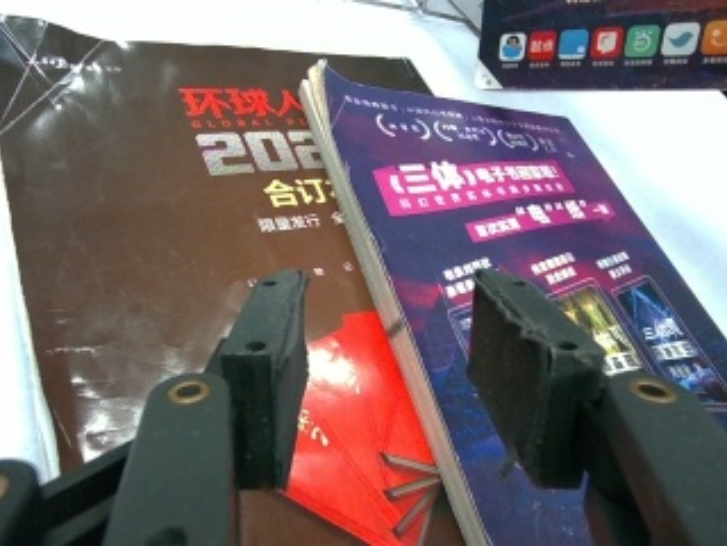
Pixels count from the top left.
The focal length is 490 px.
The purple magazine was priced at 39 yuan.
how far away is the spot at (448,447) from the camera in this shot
15.4 centimeters
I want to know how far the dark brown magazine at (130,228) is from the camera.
16.3 centimeters
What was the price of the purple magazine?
The purple magazine was priced at 39 yuan.
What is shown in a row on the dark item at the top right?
Colourful app-style icons
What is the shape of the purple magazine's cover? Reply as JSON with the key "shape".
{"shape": "rectangle"}
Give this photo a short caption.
Gripper above two overlapping magazines
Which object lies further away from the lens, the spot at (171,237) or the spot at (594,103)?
the spot at (594,103)
